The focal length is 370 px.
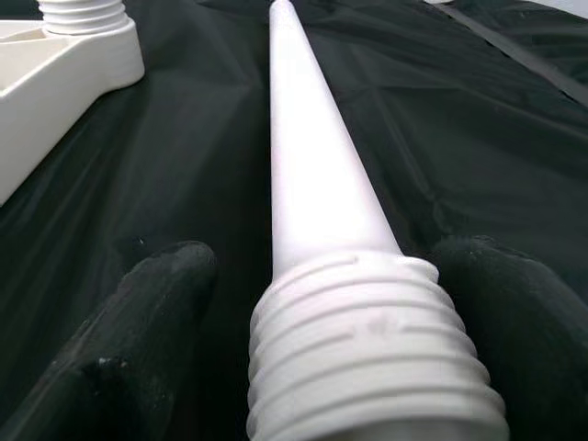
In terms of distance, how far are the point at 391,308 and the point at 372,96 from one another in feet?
0.625

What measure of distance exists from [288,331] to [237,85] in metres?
0.192

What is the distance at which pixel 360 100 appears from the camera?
9.02 inches

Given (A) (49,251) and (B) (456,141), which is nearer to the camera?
(A) (49,251)

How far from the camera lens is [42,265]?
0.124 m

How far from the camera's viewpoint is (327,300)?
0.067m

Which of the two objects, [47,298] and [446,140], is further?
[446,140]

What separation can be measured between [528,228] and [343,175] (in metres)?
0.087

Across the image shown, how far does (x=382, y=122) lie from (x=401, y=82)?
0.179ft

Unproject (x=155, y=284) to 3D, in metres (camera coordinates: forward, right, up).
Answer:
(0.070, -0.027, -0.013)

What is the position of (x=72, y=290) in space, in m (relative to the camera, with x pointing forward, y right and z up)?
(0.119, -0.075, -0.025)

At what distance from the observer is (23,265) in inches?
4.84

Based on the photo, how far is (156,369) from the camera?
0.062 metres

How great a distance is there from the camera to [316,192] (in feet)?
0.374

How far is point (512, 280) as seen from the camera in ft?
0.231

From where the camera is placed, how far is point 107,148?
179 millimetres

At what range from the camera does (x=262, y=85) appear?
0.226 m

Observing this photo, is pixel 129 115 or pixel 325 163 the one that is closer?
pixel 325 163

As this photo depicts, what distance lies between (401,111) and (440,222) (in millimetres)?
91

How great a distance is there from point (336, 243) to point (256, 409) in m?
0.043

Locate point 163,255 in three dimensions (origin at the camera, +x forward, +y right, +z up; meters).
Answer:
(0.081, -0.030, -0.009)
